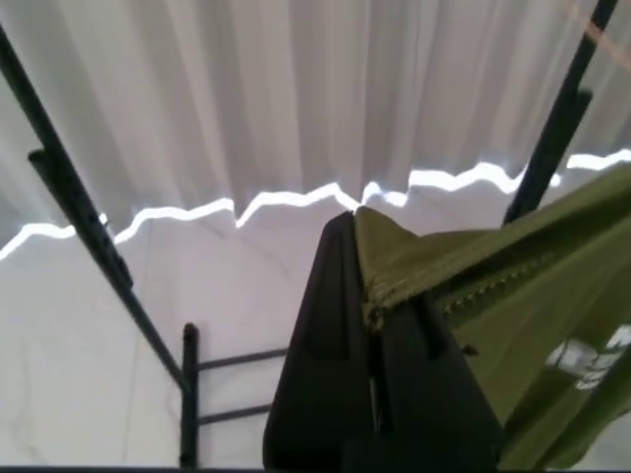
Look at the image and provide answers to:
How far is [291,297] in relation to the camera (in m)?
1.26

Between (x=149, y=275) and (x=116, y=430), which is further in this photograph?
(x=149, y=275)

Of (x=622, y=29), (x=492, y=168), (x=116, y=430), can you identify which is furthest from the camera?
(x=492, y=168)

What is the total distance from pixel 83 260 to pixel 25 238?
0.864 ft

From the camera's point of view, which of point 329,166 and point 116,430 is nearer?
point 116,430

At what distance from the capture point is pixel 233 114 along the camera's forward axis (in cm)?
126.5

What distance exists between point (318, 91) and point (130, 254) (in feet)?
2.63

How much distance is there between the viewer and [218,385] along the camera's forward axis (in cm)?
107.8

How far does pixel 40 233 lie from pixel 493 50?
63.01 inches

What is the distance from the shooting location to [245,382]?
42.60 inches

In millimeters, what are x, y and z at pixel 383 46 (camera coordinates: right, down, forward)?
(190, -526, 1169)

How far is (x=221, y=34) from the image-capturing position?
3.588 ft

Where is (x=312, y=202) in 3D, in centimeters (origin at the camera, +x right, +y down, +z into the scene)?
(-0.9, -12.1, 154.1)

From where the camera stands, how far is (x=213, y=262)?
1362mm

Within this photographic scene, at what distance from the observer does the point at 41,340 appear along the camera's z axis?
1.18 meters

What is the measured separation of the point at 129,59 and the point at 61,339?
78.9cm

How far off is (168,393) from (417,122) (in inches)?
42.05

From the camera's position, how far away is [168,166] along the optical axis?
1367 millimetres

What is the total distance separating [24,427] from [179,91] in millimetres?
948

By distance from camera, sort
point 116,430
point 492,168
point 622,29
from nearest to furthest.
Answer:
1. point 116,430
2. point 622,29
3. point 492,168

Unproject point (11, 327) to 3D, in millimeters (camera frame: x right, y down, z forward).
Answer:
(-874, 263, 1214)

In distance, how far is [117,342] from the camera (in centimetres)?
117.6

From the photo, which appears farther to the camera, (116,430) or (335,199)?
(335,199)
